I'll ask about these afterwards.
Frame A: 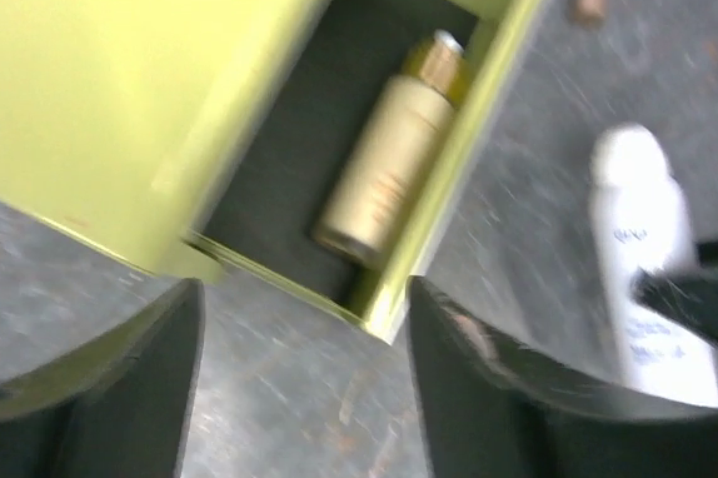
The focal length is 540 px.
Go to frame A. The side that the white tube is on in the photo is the right.
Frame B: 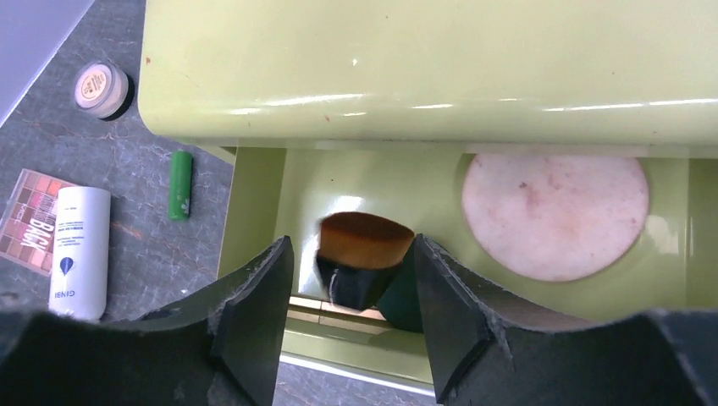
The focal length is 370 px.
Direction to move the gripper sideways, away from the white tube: right.
